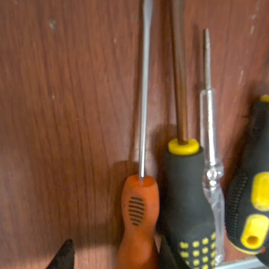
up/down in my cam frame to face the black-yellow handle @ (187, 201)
Move up in the image.
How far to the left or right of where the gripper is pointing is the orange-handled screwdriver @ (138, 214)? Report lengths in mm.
Best guess: 11 mm to the right.
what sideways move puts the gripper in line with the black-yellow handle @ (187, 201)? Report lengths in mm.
Roughly 34 mm to the right for the black-yellow handle @ (187, 201).
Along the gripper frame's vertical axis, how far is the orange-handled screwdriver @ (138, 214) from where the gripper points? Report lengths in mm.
Move 19 mm up.
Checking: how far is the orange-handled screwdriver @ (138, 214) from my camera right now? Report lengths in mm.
Roughly 89 mm from the viewpoint.
